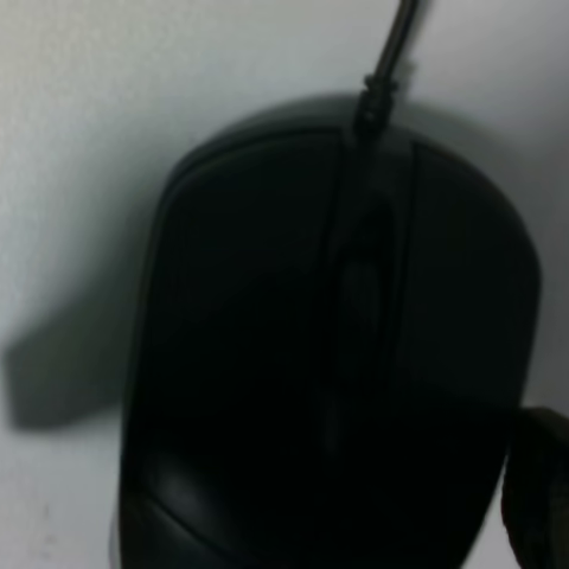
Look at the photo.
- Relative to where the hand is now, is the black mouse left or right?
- Right, judging by the image.
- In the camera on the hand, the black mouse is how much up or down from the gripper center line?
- Jog 3.1 centimeters up.
